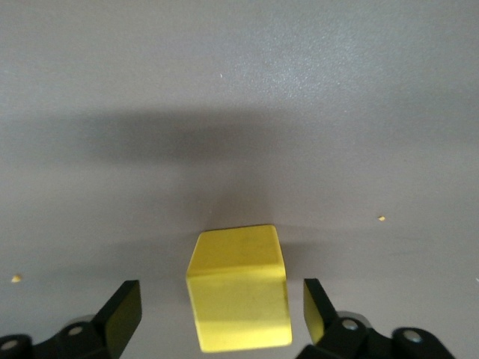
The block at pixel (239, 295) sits 0.9 in from the gripper's fingertips.
